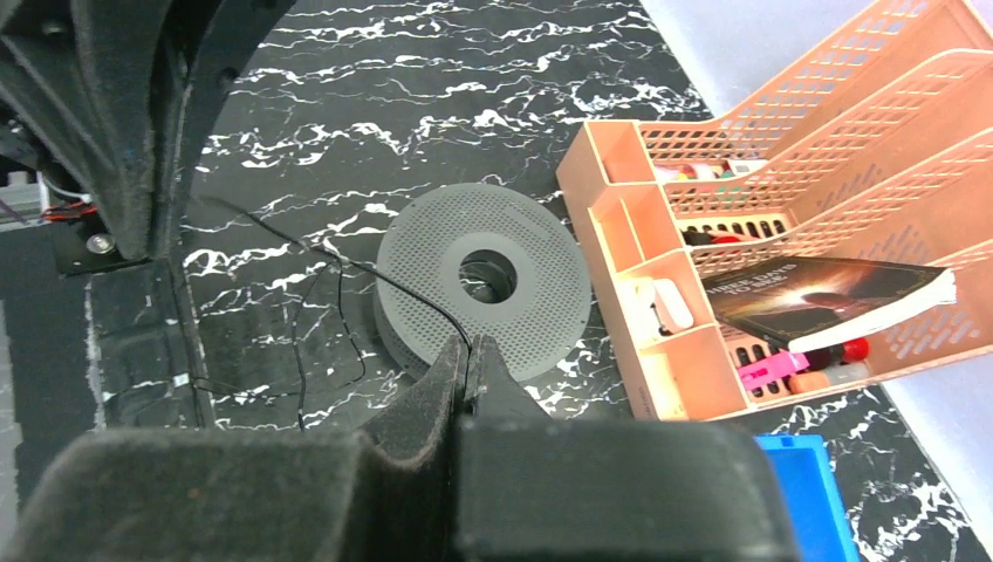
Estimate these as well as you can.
Operator: In standard image pixel coordinates, would the check x(the book) < x(the grey perforated plastic spool) pass?
Robot: no
Operator: Rotate the picture so its right edge becomes the top. Is the book now above or below the grey perforated plastic spool?
Robot: above
Operator: For someone standing behind the camera and looking the same way, is the blue plastic bin near column 798, row 456 to their left or right?
Robot: right
Operator: Which side should I shove the blue plastic bin near column 798, row 456 from, left or right, so it slides out of the frame across the more distant side edge?
Robot: right
